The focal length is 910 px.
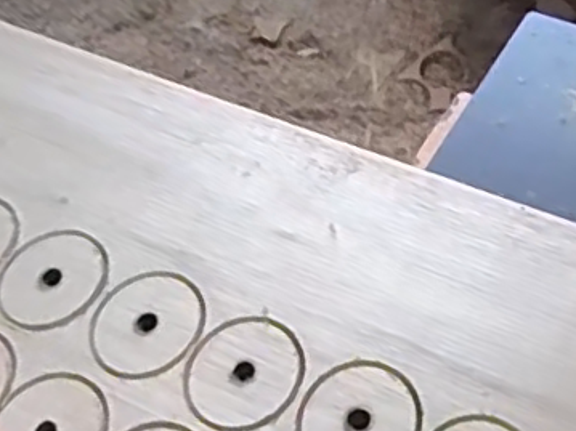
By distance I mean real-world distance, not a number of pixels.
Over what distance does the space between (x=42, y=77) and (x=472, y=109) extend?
9.86 inches

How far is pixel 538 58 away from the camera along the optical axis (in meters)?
0.528

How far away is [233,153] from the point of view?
526 millimetres

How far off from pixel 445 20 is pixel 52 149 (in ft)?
2.416

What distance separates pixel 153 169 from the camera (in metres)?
0.530

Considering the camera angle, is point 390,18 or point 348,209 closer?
point 348,209

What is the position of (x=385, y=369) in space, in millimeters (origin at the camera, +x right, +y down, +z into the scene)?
(47, 72, 432)

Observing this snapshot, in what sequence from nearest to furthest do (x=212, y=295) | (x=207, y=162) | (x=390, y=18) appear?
1. (x=212, y=295)
2. (x=207, y=162)
3. (x=390, y=18)

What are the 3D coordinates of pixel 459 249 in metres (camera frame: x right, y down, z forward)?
(0.087, 0.017, 0.459)

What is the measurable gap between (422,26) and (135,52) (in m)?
0.392

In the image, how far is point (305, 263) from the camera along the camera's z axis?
475 millimetres

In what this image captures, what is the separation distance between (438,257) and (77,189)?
205 mm

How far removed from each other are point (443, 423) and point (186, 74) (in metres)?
0.862

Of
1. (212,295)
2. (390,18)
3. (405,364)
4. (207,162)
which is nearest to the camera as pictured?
(405,364)

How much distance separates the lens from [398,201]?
1.581 feet

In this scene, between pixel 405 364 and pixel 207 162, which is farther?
pixel 207 162

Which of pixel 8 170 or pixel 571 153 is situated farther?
pixel 8 170

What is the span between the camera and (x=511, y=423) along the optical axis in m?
0.404

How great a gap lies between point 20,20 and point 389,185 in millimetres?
991

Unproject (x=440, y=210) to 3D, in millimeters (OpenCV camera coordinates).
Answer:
(80, -2, 474)

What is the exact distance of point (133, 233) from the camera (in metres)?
0.509

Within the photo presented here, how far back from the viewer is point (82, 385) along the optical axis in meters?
0.465

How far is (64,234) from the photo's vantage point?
516 mm
